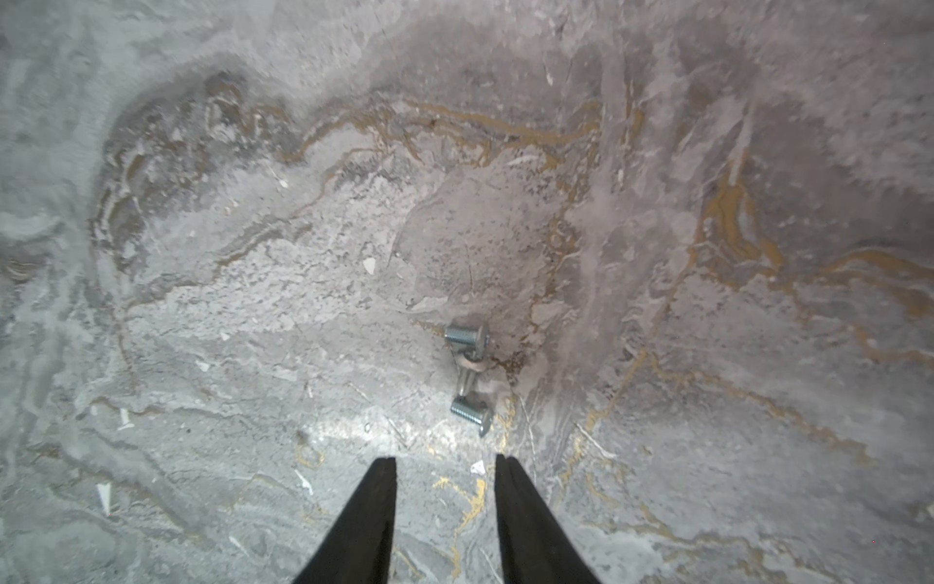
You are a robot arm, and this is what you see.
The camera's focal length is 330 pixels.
To bring the tool in line with the tiny silvery-grey metal screw at [478, 412], nudge it right.
The tiny silvery-grey metal screw at [478, 412] lies ahead of the gripper tips, along the gripper axis, by 3.1cm.
